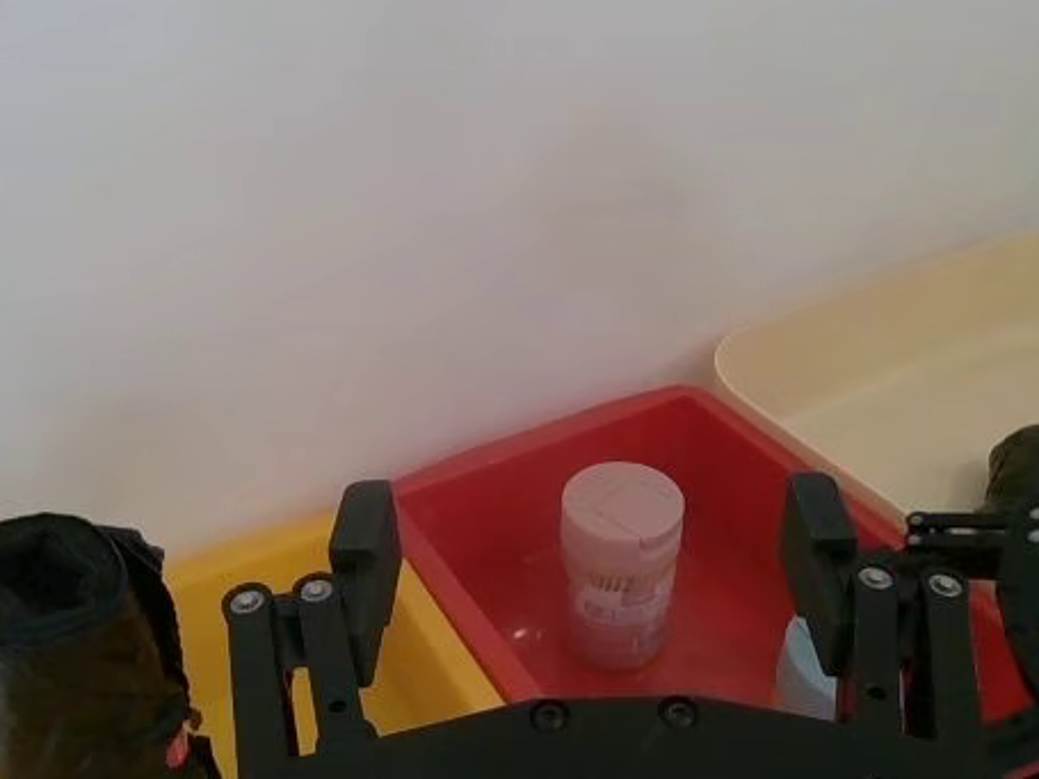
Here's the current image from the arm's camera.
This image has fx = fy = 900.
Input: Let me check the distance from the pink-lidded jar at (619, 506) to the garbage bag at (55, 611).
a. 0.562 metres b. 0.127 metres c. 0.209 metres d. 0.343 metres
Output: c
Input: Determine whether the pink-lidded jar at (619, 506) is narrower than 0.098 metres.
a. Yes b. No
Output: a
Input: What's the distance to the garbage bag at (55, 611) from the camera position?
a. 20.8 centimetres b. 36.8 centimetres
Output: a
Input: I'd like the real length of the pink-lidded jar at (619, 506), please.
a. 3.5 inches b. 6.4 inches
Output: a
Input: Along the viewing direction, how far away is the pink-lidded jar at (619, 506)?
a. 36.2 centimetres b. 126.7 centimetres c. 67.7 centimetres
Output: a
